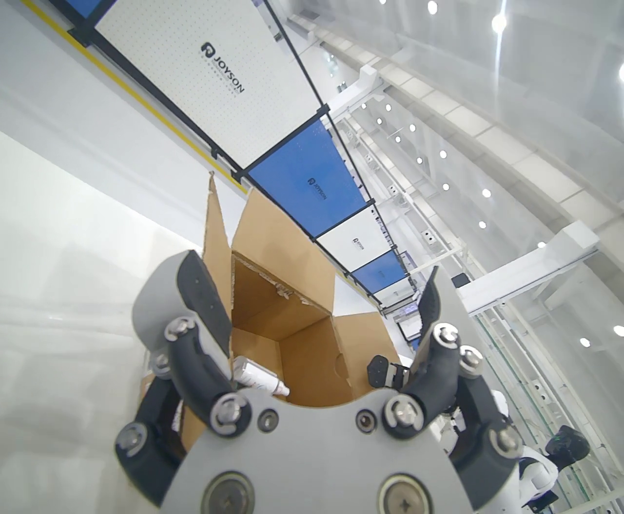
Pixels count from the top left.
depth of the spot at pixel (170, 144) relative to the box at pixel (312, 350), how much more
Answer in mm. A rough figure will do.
1229 mm

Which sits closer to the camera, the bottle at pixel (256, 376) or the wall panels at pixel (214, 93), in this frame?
The bottle

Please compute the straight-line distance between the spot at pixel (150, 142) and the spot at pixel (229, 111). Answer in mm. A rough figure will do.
753 mm

